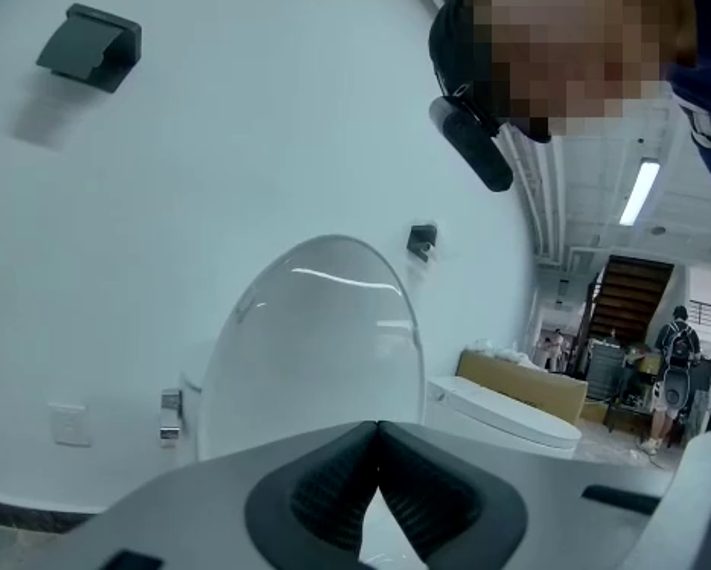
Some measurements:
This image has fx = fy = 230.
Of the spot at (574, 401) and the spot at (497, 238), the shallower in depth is the spot at (574, 401).
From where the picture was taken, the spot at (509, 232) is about 2.09m away.
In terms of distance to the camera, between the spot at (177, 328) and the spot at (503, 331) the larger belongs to the spot at (503, 331).
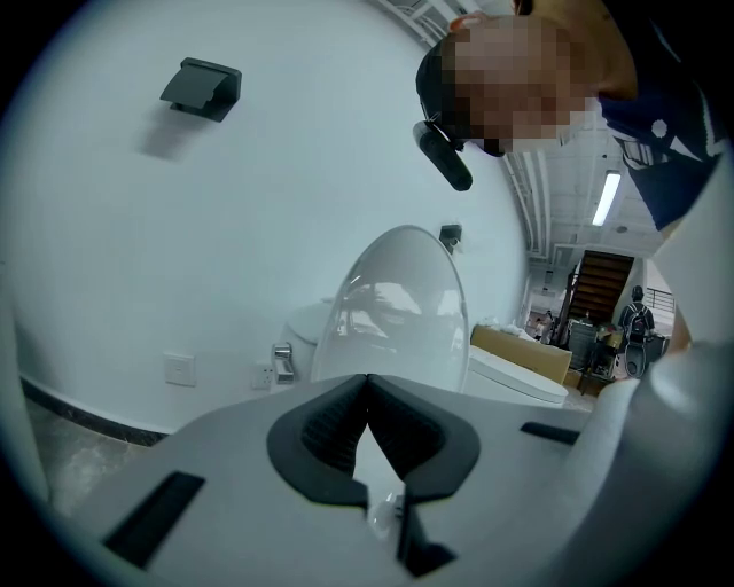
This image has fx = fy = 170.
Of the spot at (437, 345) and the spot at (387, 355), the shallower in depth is the spot at (387, 355).
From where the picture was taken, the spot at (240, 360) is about 0.43m away.
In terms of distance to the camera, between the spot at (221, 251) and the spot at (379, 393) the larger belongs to the spot at (221, 251).
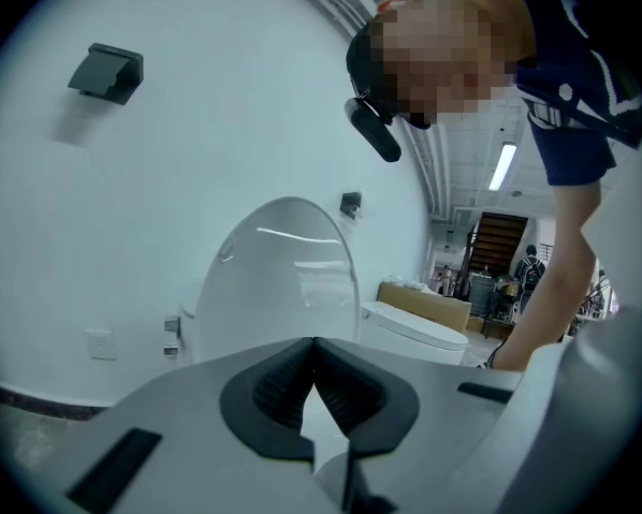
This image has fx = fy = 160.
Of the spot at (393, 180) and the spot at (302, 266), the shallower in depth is the spot at (302, 266).
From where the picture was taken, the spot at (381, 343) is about 0.90m away.
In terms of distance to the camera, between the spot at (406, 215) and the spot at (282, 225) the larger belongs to the spot at (406, 215).
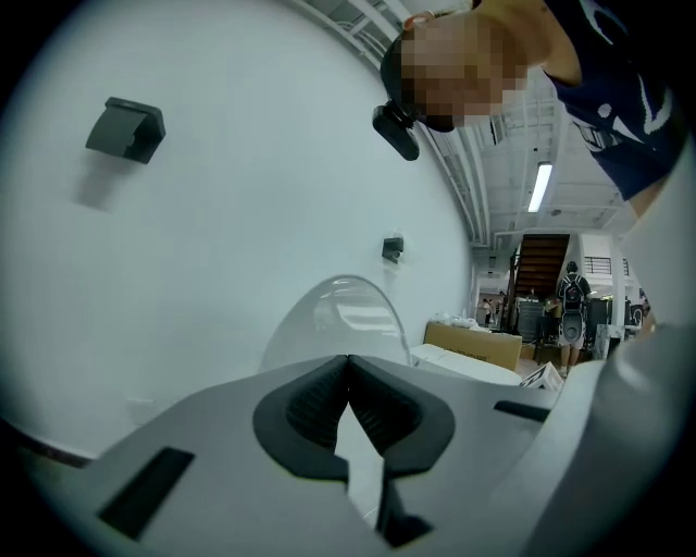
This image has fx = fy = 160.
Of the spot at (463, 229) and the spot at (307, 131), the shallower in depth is the spot at (307, 131).
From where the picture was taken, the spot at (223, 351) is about 0.40m away.
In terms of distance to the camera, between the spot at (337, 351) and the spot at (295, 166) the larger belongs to the spot at (295, 166).
